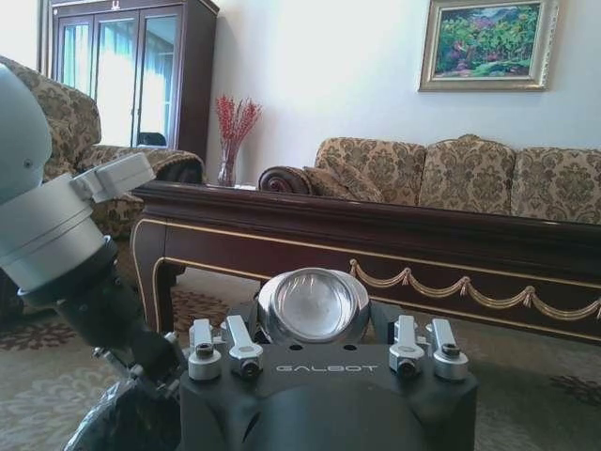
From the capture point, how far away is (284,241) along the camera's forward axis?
83.6 cm

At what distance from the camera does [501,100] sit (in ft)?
8.176

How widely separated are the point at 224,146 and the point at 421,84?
5.246 ft

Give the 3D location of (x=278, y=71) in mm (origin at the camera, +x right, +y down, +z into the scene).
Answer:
(-148, -1311, 3076)

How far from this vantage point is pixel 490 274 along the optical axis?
0.687 m

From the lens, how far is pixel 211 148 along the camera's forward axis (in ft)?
10.981

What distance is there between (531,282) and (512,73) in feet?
7.740

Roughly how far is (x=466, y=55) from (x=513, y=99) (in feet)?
1.447

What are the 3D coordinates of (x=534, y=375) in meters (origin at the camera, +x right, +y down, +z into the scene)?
(0.785, 0.485, 1.197)

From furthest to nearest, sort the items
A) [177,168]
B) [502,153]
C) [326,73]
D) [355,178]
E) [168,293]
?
1. [326,73]
2. [502,153]
3. [355,178]
4. [177,168]
5. [168,293]

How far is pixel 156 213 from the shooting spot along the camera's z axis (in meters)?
0.966

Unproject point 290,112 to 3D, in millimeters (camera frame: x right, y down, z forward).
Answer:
(-45, -961, 3048)

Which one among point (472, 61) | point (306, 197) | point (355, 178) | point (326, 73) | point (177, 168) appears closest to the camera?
point (306, 197)

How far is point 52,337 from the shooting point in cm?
112.7

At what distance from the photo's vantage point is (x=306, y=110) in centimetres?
299.9

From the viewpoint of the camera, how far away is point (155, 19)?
302.6 cm

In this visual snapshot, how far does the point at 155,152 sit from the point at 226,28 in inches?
80.45

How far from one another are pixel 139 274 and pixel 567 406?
1243 mm

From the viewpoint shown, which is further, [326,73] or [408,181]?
[326,73]

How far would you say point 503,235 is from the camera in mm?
661

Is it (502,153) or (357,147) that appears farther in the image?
(357,147)

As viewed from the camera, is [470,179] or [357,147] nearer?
[470,179]

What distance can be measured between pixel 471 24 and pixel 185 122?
226.1 cm
